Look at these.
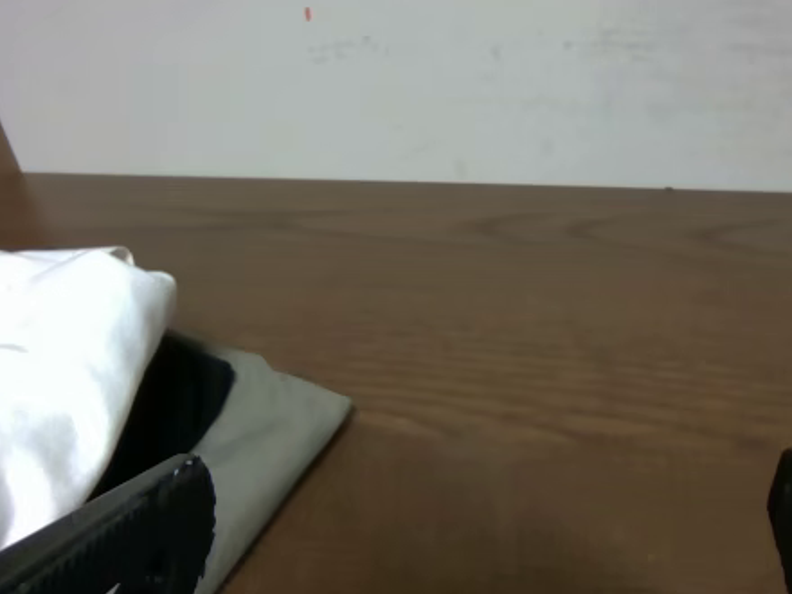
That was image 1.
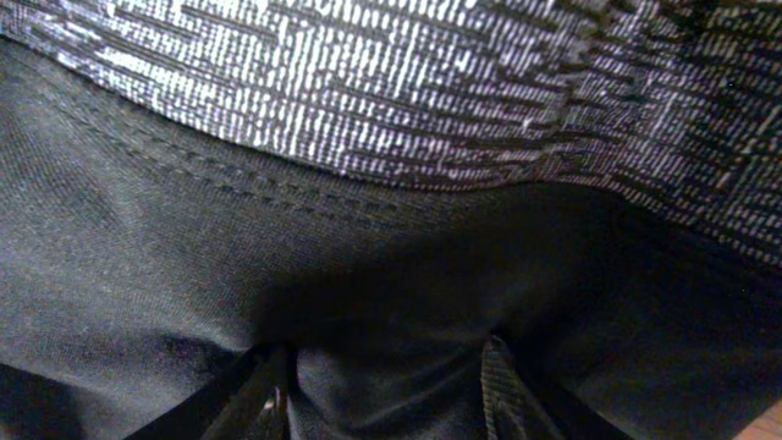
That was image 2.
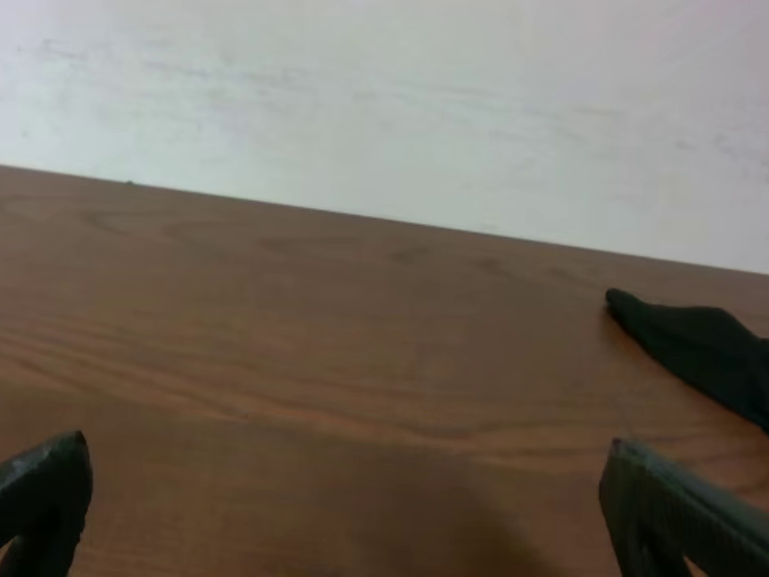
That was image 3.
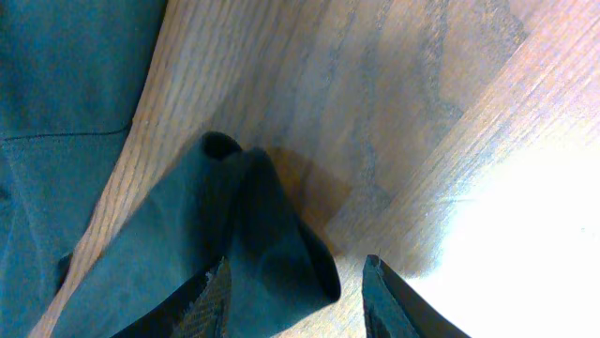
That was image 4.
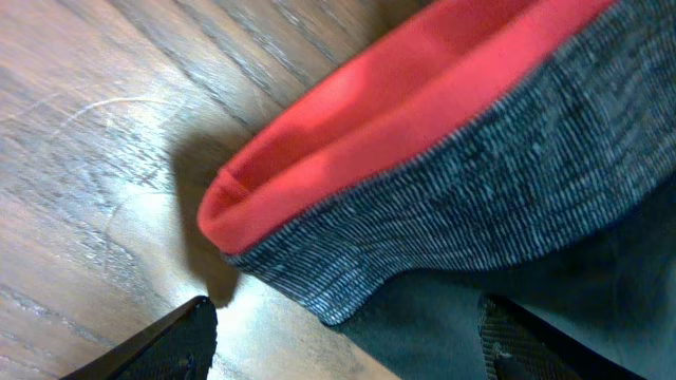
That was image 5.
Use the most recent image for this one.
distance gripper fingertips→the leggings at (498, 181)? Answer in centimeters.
Approx. 5.7 cm
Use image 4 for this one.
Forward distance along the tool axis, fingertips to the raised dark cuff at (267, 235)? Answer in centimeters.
Approx. 2.0 cm
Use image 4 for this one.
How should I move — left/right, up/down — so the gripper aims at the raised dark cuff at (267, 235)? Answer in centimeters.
Left: 1.1 cm and up: 0.2 cm
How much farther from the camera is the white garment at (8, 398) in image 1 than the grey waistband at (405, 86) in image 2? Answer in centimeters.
14.4 cm
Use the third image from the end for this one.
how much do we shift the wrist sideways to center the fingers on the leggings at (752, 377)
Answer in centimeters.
Right: 30.3 cm
